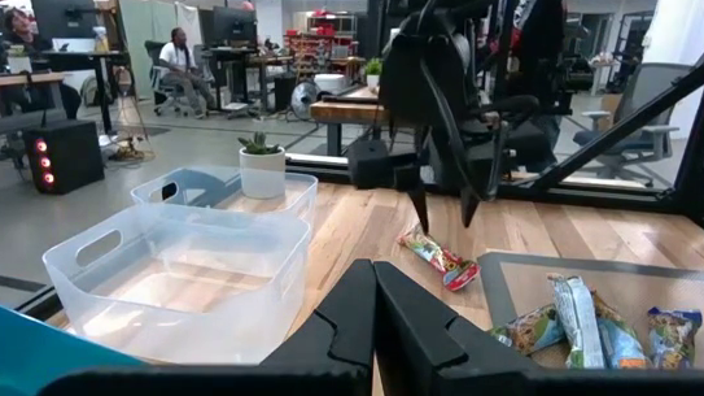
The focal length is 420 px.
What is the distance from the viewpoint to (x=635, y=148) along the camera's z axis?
2.063 metres

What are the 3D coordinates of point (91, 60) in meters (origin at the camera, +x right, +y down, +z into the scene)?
(-2.250, -1.186, 3.567)

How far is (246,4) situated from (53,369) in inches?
213.39

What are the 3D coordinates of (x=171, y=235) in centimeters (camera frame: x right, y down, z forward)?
(-21.3, 4.5, 48.8)

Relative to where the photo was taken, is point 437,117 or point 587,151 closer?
point 437,117

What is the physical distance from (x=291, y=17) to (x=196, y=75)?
52.44 inches

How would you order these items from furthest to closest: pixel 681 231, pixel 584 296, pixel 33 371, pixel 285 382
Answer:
pixel 681 231, pixel 584 296, pixel 33 371, pixel 285 382

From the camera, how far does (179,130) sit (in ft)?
14.948

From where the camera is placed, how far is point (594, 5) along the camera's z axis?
4.451 metres

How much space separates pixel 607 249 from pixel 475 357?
59.2 centimetres

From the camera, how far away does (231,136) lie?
4309 millimetres

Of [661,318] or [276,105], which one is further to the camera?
[276,105]

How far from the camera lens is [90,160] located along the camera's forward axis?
323.0 centimetres

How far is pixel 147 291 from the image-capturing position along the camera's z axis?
0.437 meters

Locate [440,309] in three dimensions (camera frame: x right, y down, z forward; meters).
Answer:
(0.016, 0.020, 0.075)

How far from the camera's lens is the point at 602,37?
14.575 ft

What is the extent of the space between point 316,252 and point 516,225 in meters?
0.305

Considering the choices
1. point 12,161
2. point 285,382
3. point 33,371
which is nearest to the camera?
point 285,382

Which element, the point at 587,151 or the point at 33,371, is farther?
the point at 587,151

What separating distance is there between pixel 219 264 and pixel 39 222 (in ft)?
9.227

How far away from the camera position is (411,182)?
1.358 ft

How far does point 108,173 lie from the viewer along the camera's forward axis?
346.9 cm

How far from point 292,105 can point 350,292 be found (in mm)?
4931
